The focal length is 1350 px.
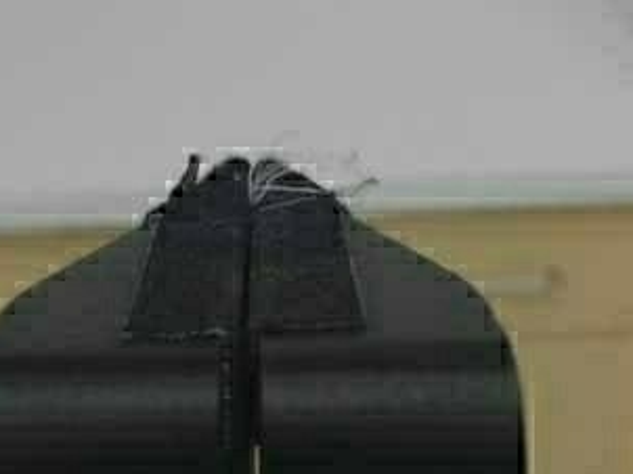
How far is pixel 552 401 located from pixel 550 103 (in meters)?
0.27

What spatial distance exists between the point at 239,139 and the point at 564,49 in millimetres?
349

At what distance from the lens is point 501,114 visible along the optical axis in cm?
117.6

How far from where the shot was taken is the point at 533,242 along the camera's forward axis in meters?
1.14

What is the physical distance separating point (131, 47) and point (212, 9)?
4.65 inches

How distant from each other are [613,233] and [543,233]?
0.06 m

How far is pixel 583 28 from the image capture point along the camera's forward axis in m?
1.33

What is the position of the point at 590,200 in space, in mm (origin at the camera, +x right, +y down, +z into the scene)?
(223, -30, 1111)

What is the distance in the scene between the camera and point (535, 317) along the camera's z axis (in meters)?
1.19

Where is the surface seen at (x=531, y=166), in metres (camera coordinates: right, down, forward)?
(0.173, -0.057, 1.097)

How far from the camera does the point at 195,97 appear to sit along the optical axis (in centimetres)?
122.5

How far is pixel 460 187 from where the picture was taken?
1095mm

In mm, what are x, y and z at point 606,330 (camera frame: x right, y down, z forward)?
(253, 81, 1196)

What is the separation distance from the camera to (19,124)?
46.65 inches

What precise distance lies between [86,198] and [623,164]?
43.3 cm

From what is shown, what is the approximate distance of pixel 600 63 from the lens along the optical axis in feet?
4.14

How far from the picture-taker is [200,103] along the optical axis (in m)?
1.21
